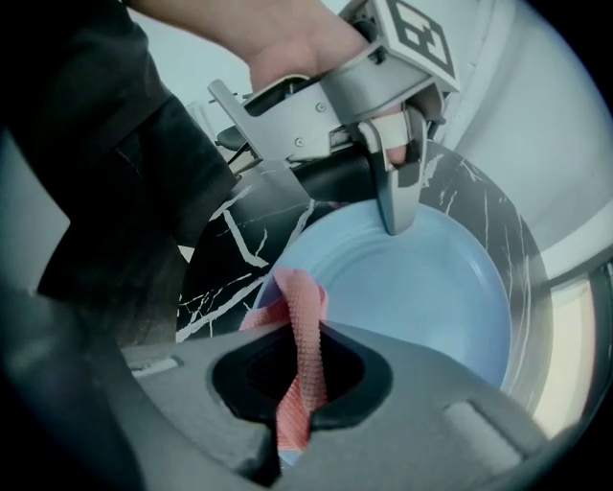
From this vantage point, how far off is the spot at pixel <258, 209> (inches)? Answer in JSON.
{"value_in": 6.8}
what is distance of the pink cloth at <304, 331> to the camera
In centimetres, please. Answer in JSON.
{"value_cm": 7.9}
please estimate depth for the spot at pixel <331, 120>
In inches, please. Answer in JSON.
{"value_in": 2.7}
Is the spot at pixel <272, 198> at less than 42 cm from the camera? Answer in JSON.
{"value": true}
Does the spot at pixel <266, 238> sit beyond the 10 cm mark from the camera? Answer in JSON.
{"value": true}
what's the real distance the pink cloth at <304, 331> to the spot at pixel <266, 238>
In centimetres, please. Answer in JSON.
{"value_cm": 10.3}
